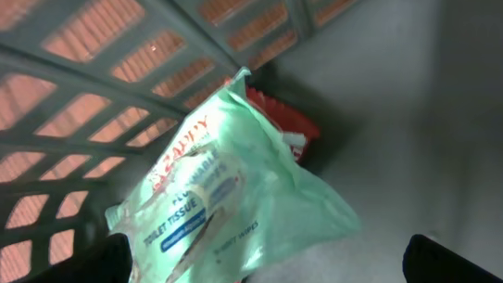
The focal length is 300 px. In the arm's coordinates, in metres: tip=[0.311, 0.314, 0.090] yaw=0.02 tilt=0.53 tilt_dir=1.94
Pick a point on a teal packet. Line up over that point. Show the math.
Teal packet: pixel (227, 209)
Spot straight below the gripper: (265, 247)
Offset right in the image ≈ -0.015 m
Offset up in the image ≈ 0.010 m
Image right, in the arm's axes = (cos(yaw), sin(yaw)) = (cos(0.02), sin(0.02)) = (1.000, 0.020)
Image up, in the arm's axes = (-sin(yaw), cos(yaw)) = (-0.020, 1.000)
Move = offset right × image right + offset up × image up = -0.015 × (1.000, 0.020) + 0.010 × (-0.020, 1.000) = (-0.015, 0.010) m
Goal = tip + move = (0.311, 0.314) + (-0.015, 0.010) = (0.296, 0.324) m
Length of the move = √((-0.015)² + 0.010²) = 0.018 m
Lined up already (within 0.02 m)? 0.018 < 0.02, so yes
